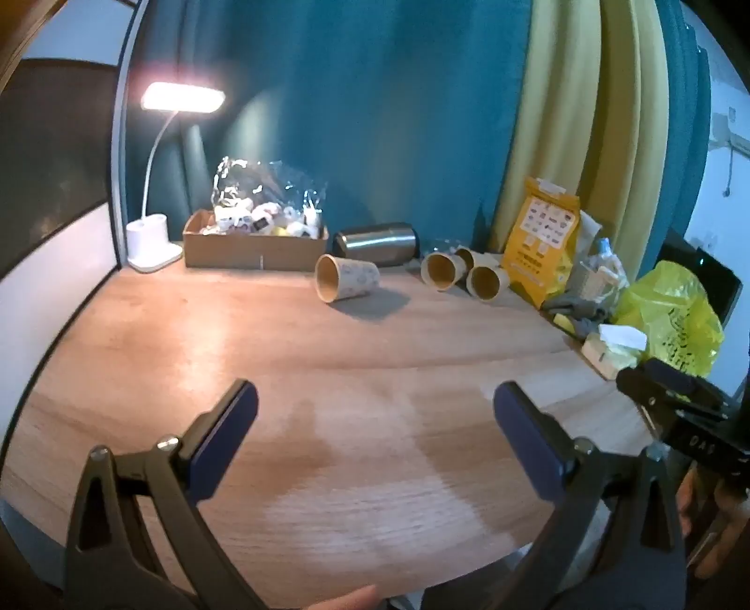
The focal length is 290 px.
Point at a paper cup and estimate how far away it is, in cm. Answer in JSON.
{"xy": [340, 278], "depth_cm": 39.9}
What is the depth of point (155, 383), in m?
0.23
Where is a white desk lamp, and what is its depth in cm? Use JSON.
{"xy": [149, 248], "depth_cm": 40.0}
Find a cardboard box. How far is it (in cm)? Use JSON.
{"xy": [238, 250], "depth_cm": 44.2}
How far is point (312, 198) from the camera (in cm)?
53.0
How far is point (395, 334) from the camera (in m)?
0.40
